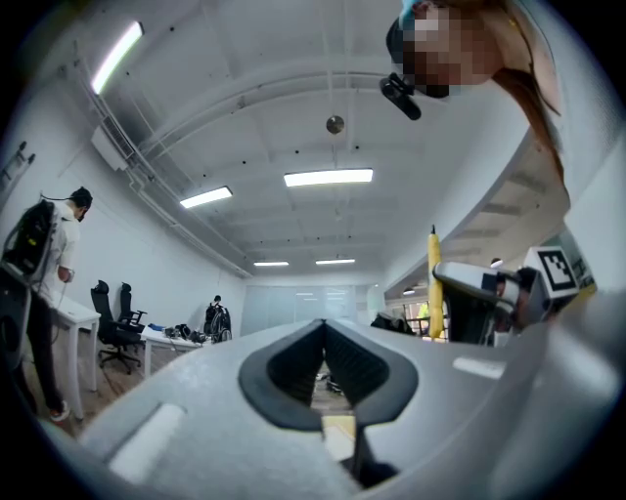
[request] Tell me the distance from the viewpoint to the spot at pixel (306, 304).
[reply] Its depth is about 4.31 m.
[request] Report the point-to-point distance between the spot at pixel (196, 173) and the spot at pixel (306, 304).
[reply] My estimate is 4.33 m.
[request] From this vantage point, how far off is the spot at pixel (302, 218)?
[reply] Maybe 3.57 m.
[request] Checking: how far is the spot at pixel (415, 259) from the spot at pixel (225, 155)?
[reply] ~4.20 m
